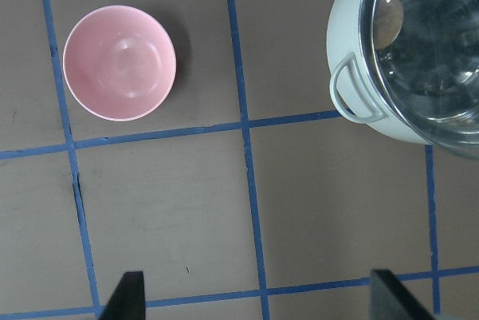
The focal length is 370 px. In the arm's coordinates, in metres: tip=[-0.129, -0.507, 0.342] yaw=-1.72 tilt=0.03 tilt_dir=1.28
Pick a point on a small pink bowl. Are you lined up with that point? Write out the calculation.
Small pink bowl: at (118, 57)
Spot straight below the gripper: (243, 163)
Error right in the image ≈ -0.163 m
Error up in the image ≈ 0.143 m
Image right, in the arm's axes = (cos(yaw), sin(yaw)) = (cos(-1.72), sin(-1.72)) = (-0.149, -0.989)
Image up, in the arm's axes = (-sin(yaw), cos(yaw)) = (0.989, -0.149)
Move = error right · image right + error up · image up = -0.163 · (-0.149, -0.989) + 0.143 · (0.989, -0.149) = (0.166, 0.140) m
Goal = tip + move = (-0.129, -0.507) + (0.166, 0.140) = (0.037, -0.367) m
Length of the move = √(0.166² + 0.140²) = 0.217 m
Lined up (within 0.02 m)? 0.217 ≥ 0.02, so no
